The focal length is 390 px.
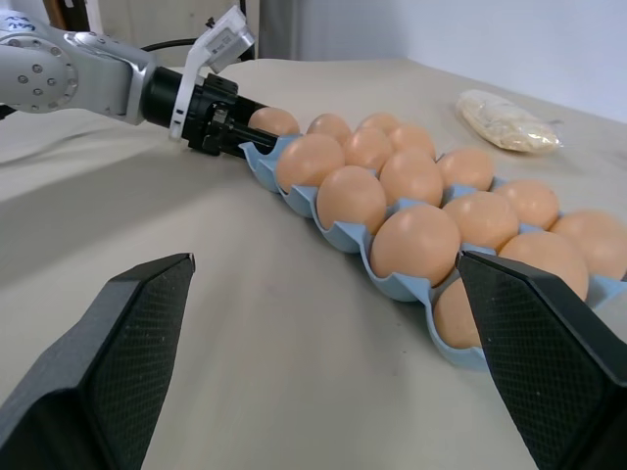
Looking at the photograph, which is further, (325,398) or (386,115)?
(386,115)

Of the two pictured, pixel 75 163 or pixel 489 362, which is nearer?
pixel 489 362

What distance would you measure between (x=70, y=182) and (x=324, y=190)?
8.53 inches

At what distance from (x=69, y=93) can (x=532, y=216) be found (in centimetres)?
33.9

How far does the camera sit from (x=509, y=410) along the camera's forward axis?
0.08 m

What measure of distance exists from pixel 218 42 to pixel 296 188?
0.15 meters

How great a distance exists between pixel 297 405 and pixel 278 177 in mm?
154

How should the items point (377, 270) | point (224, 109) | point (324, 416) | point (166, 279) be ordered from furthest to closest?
1. point (224, 109)
2. point (377, 270)
3. point (324, 416)
4. point (166, 279)

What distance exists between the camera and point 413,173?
26.2cm

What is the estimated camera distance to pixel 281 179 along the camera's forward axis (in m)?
0.26

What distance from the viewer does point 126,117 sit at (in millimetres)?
328

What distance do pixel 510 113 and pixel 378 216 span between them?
1.048 ft

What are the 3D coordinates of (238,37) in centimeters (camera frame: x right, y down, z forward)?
(-5.5, -15.6, 30.6)

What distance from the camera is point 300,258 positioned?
0.25 meters

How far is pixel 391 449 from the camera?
0.15m

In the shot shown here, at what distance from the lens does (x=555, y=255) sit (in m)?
0.19

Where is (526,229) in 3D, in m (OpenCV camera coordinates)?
(0.129, -0.002, 0.225)

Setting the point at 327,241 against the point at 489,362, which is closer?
the point at 489,362

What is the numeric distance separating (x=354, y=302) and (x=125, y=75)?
0.832 feet

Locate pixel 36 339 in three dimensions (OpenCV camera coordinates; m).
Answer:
(-0.131, 0.051, 0.184)

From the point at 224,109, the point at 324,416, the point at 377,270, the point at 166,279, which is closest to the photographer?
the point at 166,279

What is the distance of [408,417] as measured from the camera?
159 millimetres

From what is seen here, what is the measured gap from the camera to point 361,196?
23.0 centimetres
